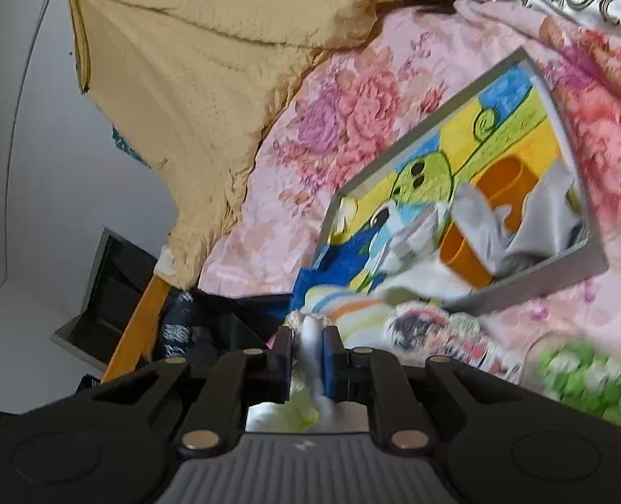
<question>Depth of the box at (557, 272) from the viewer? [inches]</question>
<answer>6.6</answer>
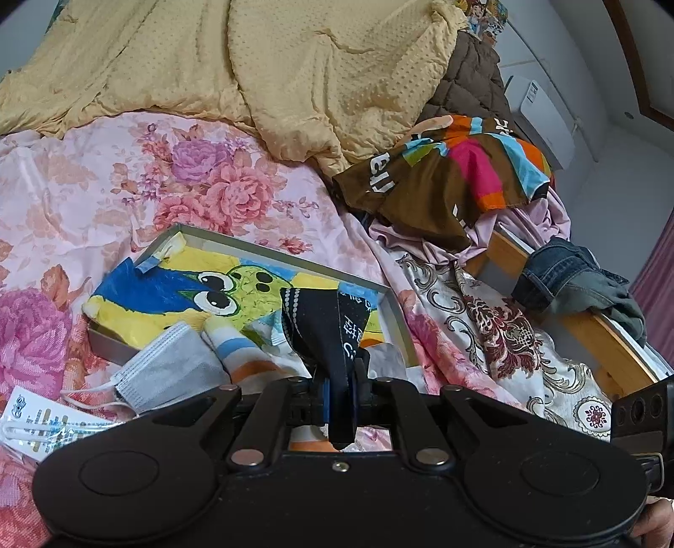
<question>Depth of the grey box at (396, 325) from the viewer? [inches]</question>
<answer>17.9</answer>
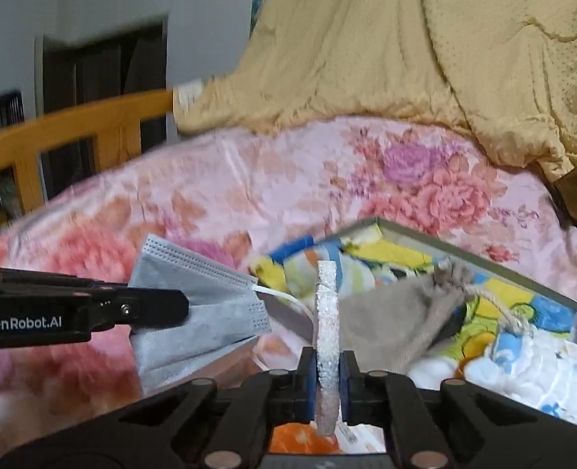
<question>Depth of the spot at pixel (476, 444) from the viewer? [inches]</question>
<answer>2.1</answer>
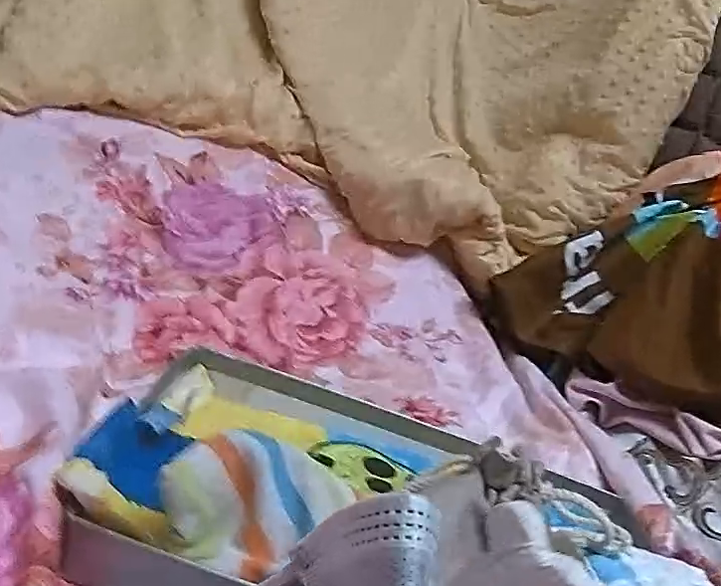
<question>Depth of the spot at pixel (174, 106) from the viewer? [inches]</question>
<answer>29.8</answer>
